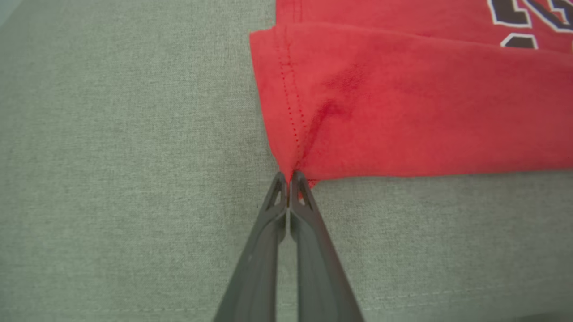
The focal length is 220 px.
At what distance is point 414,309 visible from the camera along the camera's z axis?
9.9cm

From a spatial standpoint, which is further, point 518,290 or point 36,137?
point 36,137

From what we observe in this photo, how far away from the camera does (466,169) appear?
0.11m

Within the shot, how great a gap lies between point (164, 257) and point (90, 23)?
0.19 m

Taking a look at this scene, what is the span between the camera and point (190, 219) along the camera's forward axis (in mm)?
113

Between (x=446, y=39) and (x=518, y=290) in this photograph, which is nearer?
(x=518, y=290)

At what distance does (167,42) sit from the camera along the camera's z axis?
148 millimetres

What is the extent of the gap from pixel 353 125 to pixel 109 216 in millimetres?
140

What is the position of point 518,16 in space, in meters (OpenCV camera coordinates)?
(0.153, -0.090, 0.132)

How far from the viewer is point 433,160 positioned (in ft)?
0.37

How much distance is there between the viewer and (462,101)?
11.7 centimetres

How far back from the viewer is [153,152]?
123 millimetres

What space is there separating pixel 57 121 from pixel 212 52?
10.7cm

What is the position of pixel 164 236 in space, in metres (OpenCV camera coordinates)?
(-0.061, 0.042, 0.112)

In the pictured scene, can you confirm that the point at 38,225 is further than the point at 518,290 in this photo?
Yes

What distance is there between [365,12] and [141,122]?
0.16 meters

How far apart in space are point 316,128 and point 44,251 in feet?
0.54

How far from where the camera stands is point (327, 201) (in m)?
0.11

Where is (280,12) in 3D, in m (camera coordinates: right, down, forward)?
(-0.003, -0.094, 0.145)

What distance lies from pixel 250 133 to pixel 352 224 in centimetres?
7.2

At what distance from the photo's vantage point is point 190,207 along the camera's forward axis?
0.12 meters
